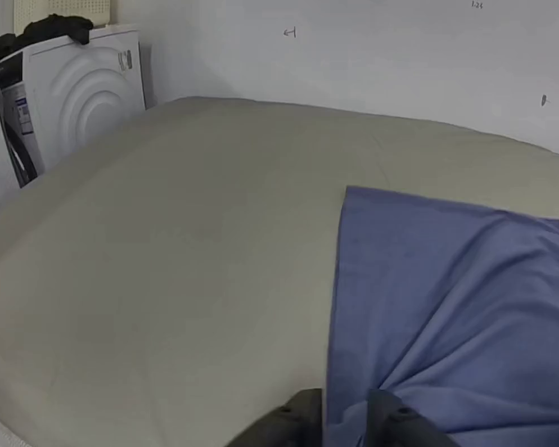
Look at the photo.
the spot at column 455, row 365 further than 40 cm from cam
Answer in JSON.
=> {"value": false}
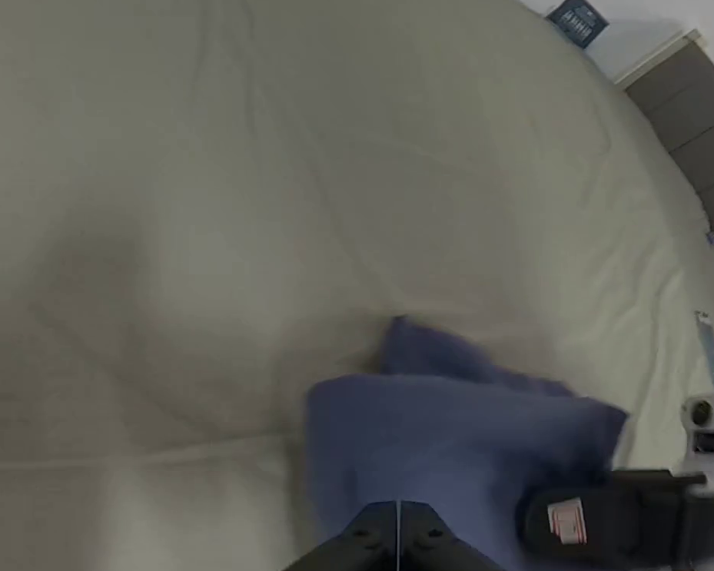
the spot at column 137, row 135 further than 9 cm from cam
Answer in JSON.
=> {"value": true}
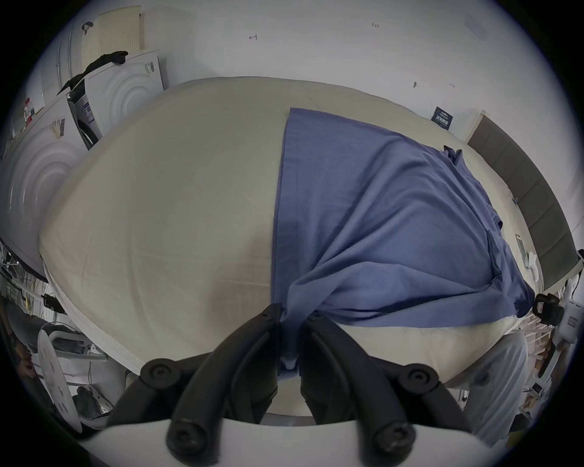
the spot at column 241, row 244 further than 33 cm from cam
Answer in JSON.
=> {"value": false}
